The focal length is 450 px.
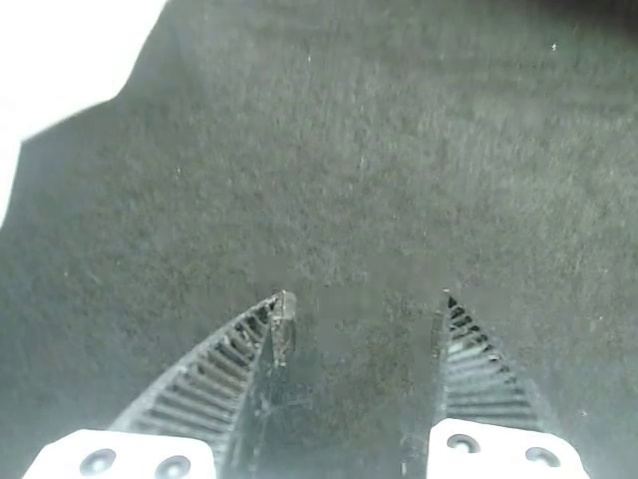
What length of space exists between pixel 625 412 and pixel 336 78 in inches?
5.40

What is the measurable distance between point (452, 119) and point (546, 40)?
0.152ft

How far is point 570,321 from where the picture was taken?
0.140 metres

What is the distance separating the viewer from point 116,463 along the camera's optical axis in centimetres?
7.6

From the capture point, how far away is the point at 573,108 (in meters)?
0.154

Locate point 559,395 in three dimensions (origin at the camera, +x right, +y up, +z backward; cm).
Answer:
(7.3, -4.8, -13.5)

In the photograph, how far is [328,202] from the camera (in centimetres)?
14.4

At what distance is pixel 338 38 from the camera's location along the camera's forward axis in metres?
0.155

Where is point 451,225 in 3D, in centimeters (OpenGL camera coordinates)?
(4.4, 0.3, -14.4)

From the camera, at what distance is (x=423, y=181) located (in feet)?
0.481

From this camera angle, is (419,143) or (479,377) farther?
(419,143)

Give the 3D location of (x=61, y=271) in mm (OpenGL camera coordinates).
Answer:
(-76, -12, -137)

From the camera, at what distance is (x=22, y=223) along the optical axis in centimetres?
13.9

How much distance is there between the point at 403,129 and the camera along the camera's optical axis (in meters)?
0.150

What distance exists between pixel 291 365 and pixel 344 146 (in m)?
0.071

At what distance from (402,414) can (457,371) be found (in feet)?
0.117

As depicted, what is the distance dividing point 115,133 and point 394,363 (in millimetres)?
113

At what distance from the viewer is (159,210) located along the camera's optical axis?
142mm

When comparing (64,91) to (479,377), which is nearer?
(479,377)

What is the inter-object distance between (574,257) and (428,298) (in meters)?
0.049
